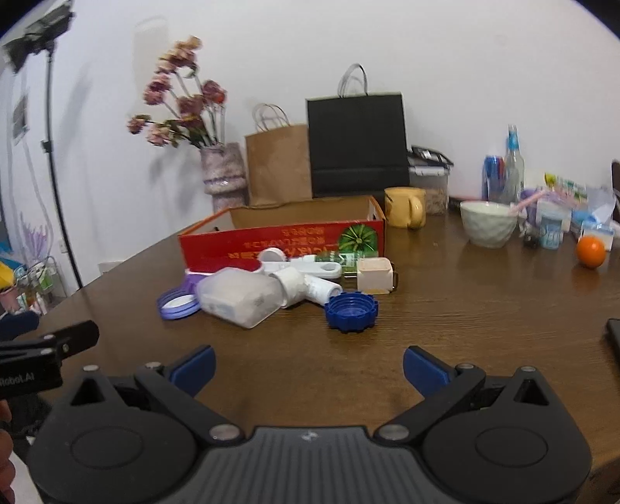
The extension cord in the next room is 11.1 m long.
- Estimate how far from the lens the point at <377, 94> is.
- Roughly 605 millimetres
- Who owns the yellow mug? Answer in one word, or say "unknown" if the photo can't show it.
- Unknown
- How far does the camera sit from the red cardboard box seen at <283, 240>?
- Roughly 428 millimetres
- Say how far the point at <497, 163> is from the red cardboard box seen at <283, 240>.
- Roughly 668 millimetres
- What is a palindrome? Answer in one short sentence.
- A palindrome is a word or phrase that reads the same forwards and backwards.
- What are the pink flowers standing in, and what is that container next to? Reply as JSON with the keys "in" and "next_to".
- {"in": "vase", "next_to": "brown paper bag"}
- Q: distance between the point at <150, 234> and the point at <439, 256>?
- Roughly 1104 millimetres
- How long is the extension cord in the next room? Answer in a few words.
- 11.1 m long
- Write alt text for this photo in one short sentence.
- Robot grippers face a brown table holding assorted household items against a white wall.
